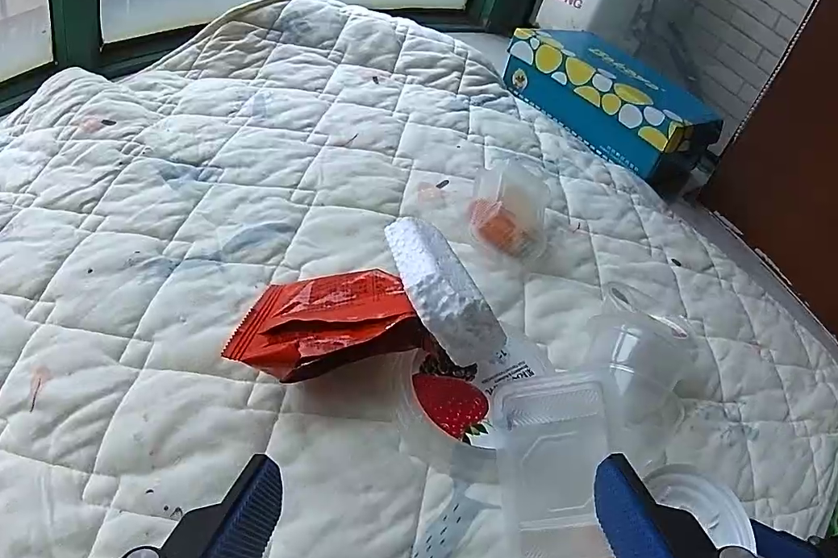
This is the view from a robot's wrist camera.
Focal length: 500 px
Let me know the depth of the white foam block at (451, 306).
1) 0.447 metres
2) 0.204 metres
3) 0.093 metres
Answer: 2) 0.204 metres
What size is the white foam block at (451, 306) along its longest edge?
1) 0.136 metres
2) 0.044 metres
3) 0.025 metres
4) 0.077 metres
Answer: 4) 0.077 metres
